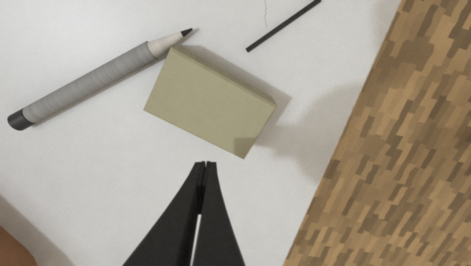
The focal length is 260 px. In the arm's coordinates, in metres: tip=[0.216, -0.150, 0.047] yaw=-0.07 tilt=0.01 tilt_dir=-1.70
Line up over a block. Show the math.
Block: at (209, 102)
Going straight down, the gripper lands at: (213, 131)
Offset right in the picture ≈ 0.000 m
Offset up in the picture ≈ 0.028 m
Picture right, in the arm's axes = (cos(yaw), sin(yaw)) = (cos(-0.07), sin(-0.07)) = (0.998, -0.070)
Picture up, in the arm's axes = (-sin(yaw), cos(yaw)) = (0.070, 0.998)
Move = offset right × picture right + offset up × picture up = 0.000 × (0.998, -0.070) + 0.028 × (0.070, 0.998) = (0.002, 0.028) m
Goal = tip + move = (0.216, -0.150) + (0.002, 0.028) = (0.218, -0.122) m
Distance to move = √(0.002² + 0.028²) = 0.028 m
Already lined up (within 0.02 m)? 0.028 ≥ 0.02, so no
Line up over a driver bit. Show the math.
Driver bit: at (282, 25)
Going straight down, the gripper lands at: (213, 131)
Offset right in the picture ≈ 0.044 m
Offset up in the picture ≈ 0.069 m
Picture right, in the arm's axes = (cos(yaw), sin(yaw)) = (cos(-0.07), sin(-0.07)) = (0.998, -0.070)
Picture up, in the arm's axes = (-sin(yaw), cos(yaw)) = (0.070, 0.998)
Move = offset right × picture right + offset up × picture up = 0.044 × (0.998, -0.070) + 0.069 × (0.070, 0.998) = (0.049, 0.066) m
Goal = tip + move = (0.216, -0.150) + (0.049, 0.066) = (0.265, -0.084) m
Distance to move = √(0.049² + 0.066²) = 0.082 m
Already lined up (within 0.02 m)? 0.082 ≥ 0.02, so no
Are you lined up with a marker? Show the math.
Marker: at (93, 81)
Going straight down, the gripper lands at: (213, 131)
Offset right in the picture ≈ -0.071 m
Offset up in the picture ≈ 0.038 m
Picture right, in the arm's axes = (cos(yaw), sin(yaw)) = (cos(-0.07), sin(-0.07)) = (0.998, -0.070)
Picture up, in the arm's axes = (-sin(yaw), cos(yaw)) = (0.070, 0.998)
Move = offset right × picture right + offset up × picture up = -0.071 × (0.998, -0.070) + 0.038 × (0.070, 0.998) = (-0.068, 0.043) m
Goal = tip + move = (0.216, -0.150) + (-0.068, 0.043) = (0.148, -0.107) m
Distance to move = √((-0.068)² + 0.043²) = 0.080 m
Lined up (within 0.02 m)? 0.080 ≥ 0.02, so no
